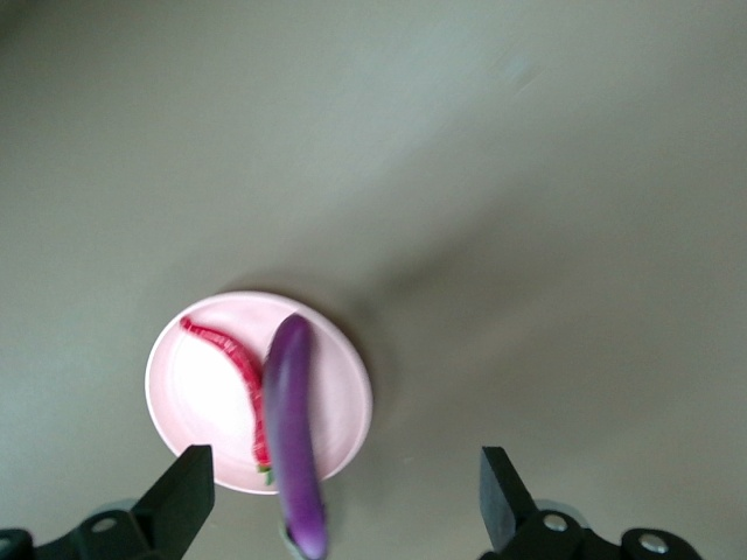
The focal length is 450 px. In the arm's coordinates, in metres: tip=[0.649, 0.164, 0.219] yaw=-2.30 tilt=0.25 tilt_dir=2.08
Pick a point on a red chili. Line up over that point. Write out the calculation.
Red chili: at (237, 352)
Spot straight below the gripper: (386, 272)
Gap right in the picture ≈ -0.132 m
Gap up in the picture ≈ -0.070 m
Picture right, in the arm's axes = (cos(yaw), sin(yaw)) = (cos(-2.30), sin(-2.30)) = (-0.666, -0.746)
Picture up, in the arm's axes = (-sin(yaw), cos(yaw)) = (0.746, -0.666)
Move = gap right * picture right + gap up * picture up = -0.132 * (-0.666, -0.746) + (-0.070) * (0.746, -0.666) = (0.036, 0.145) m
Goal = tip + move = (0.649, 0.164) + (0.036, 0.145) = (0.685, 0.309) m
Distance to move = sqrt(0.036^2 + 0.145^2) = 0.149 m
Lined up to begin with (within 0.02 m)? 0.149 >= 0.02, so no
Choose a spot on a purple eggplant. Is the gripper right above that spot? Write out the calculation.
Purple eggplant: at (288, 358)
Spot straight below the gripper: (386, 272)
Gap right in the picture ≈ -0.078 m
Gap up in the picture ≈ -0.060 m
Picture right, in the arm's axes = (cos(yaw), sin(yaw)) = (cos(-2.30), sin(-2.30)) = (-0.666, -0.746)
Picture up, in the arm's axes = (-sin(yaw), cos(yaw)) = (0.746, -0.666)
Move = gap right * picture right + gap up * picture up = -0.078 * (-0.666, -0.746) + (-0.060) * (0.746, -0.666) = (0.007, 0.098) m
Goal = tip + move = (0.649, 0.164) + (0.007, 0.098) = (0.656, 0.262) m
Distance to move = sqrt(0.007^2 + 0.098^2) = 0.098 m
Lined up (within 0.02 m)? 0.098 >= 0.02, so no
